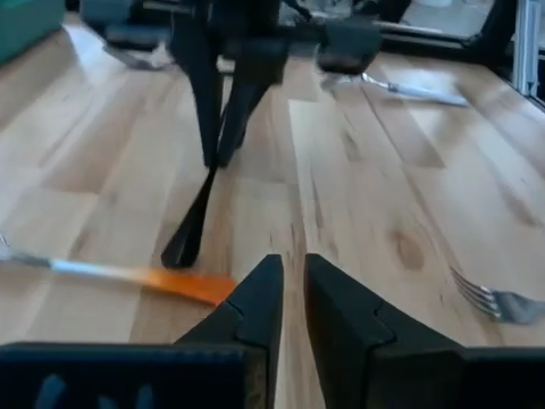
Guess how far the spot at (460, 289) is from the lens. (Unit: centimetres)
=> around 21.5 cm
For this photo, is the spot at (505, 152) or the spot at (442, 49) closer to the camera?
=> the spot at (505, 152)
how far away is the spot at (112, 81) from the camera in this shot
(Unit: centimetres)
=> around 35.8 cm
